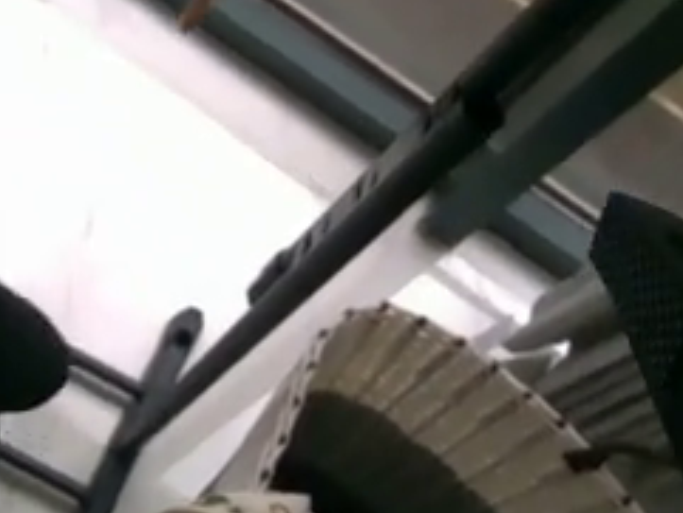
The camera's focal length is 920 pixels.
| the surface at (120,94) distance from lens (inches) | 50.5 |
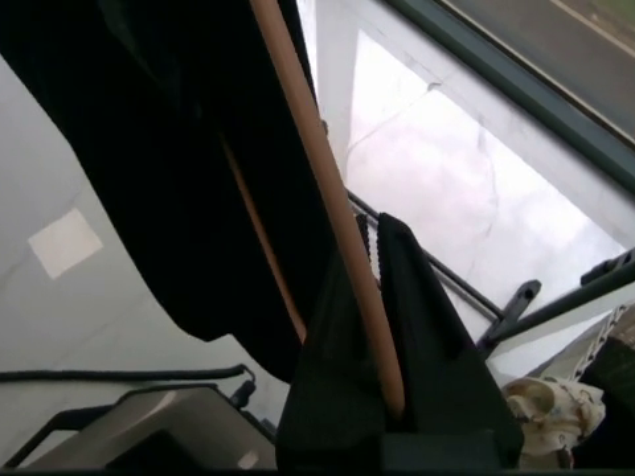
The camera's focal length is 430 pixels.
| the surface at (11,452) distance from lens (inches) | 37.5 |
